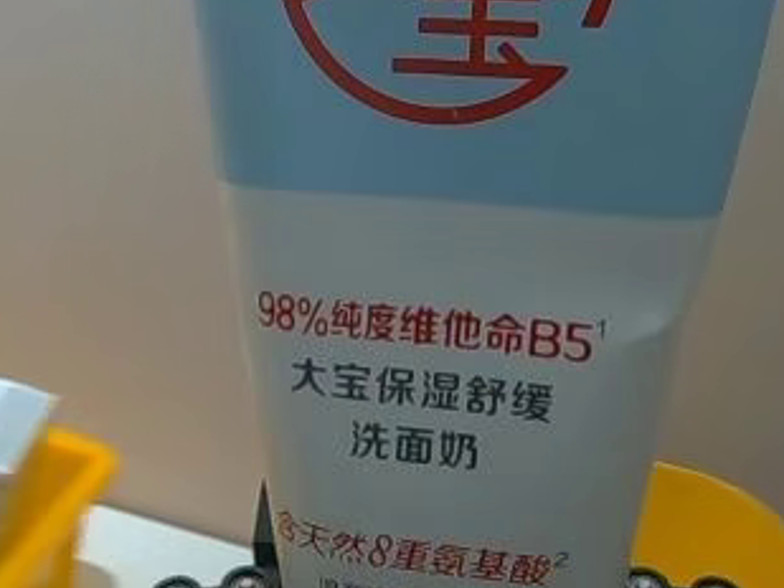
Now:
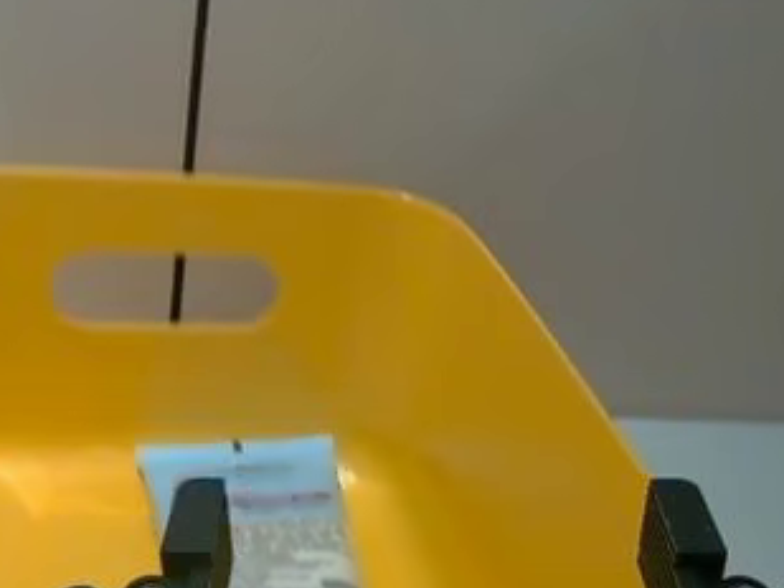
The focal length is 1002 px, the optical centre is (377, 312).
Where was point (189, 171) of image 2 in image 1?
hidden
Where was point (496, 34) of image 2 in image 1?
out of view
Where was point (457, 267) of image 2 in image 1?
[762, 544]
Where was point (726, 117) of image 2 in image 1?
out of view
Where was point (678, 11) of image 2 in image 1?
out of view
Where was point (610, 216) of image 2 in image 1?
out of view
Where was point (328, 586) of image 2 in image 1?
out of view
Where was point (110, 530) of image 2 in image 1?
out of view
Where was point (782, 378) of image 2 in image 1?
out of view
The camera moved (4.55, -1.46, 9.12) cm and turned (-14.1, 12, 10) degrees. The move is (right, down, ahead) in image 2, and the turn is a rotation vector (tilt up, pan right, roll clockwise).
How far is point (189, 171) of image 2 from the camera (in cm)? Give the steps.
In image 1: hidden, so can't triangulate
Depth by eye ~ 37.7 cm
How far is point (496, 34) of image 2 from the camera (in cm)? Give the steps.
In image 1: out of view, so can't triangulate
Depth by eye ~ 36.4 cm
